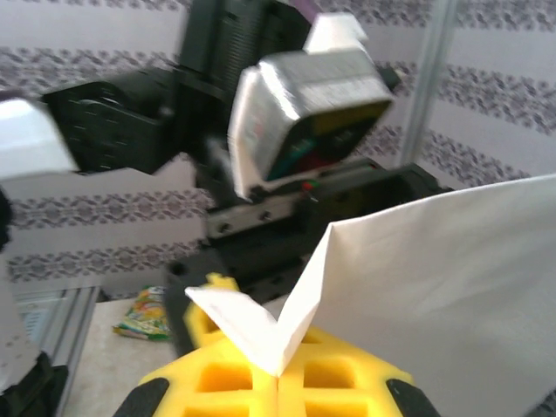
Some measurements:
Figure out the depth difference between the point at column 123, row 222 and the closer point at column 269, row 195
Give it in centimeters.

57.4

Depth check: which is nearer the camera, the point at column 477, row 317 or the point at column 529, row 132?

point at column 477, row 317

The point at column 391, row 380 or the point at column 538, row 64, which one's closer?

point at column 391, row 380

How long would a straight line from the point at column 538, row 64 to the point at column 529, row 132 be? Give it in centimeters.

10.0

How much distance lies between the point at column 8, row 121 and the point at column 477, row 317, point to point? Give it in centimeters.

29.8

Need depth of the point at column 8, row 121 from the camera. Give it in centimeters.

22.9

